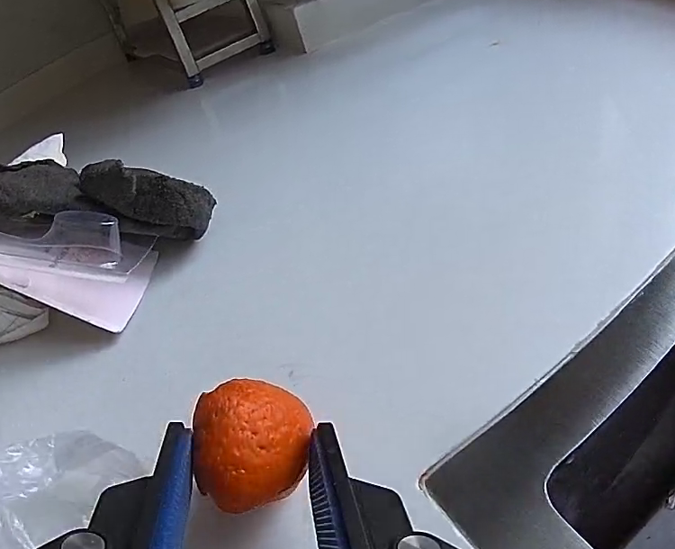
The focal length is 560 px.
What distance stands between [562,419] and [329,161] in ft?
0.58

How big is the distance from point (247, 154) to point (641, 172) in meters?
0.21

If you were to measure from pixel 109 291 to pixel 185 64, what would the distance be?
263 millimetres

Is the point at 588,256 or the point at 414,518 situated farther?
the point at 588,256

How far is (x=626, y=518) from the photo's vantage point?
0.12 meters

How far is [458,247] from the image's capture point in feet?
0.68

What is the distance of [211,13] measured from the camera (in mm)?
416

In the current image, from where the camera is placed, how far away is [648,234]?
19.2cm

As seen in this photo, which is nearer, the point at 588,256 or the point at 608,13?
the point at 588,256

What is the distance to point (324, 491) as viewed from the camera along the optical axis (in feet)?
0.32

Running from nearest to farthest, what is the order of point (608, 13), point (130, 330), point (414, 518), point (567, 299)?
point (414, 518) < point (567, 299) < point (130, 330) < point (608, 13)

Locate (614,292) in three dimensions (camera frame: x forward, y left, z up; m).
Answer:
(0.174, -0.096, -0.005)

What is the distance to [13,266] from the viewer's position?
0.20 m

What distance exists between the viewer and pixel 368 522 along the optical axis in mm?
85

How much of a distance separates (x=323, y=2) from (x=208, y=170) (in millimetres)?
201

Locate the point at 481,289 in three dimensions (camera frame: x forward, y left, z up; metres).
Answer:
(0.190, -0.050, -0.005)

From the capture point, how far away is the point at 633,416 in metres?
0.14

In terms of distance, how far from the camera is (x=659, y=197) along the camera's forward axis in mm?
206

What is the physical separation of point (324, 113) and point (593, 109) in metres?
0.16

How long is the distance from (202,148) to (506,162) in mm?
183

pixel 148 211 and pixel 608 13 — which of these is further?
pixel 608 13

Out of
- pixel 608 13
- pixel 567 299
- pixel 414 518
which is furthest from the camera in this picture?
pixel 608 13

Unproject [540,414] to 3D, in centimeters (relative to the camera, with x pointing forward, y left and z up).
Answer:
(14.8, -5.9, -3.8)
